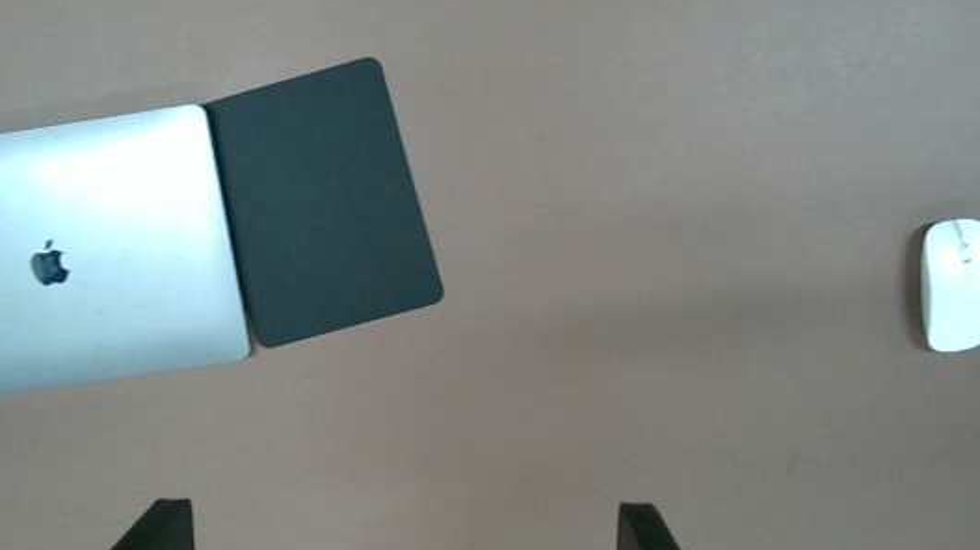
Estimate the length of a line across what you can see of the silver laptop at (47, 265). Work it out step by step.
True span ≈ 20.7 cm
Edges: (27, 131), (65, 383)
Apparent span = √((65 − 27)² + (383 − 131)²) = 255 px
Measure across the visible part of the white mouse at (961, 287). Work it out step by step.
True span ≈ 11.0 cm
Edges: (961, 220), (961, 350)
Apparent span = 350 − 220 = 130 px
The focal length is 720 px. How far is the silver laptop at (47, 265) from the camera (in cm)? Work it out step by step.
Distance = focal length × true span / apparent span = 720 × 20.7 / 255 = 58.4 cm
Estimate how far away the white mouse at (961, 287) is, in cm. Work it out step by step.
Distance = focal length × true span / apparent span = 720 × 11.0 / 130 = 60.9 cm
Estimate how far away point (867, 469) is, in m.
0.630
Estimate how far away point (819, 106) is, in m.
0.587
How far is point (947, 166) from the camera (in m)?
0.597
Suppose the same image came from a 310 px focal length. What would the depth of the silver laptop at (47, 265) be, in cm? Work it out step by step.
Distance = focal length × true span / apparent span = 310 × 20.7 / 255 = 25.2 cm
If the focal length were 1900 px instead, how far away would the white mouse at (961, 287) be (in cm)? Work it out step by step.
Distance = focal length × true span / apparent span = 1900 × 11.0 / 130 = 160.8 cm
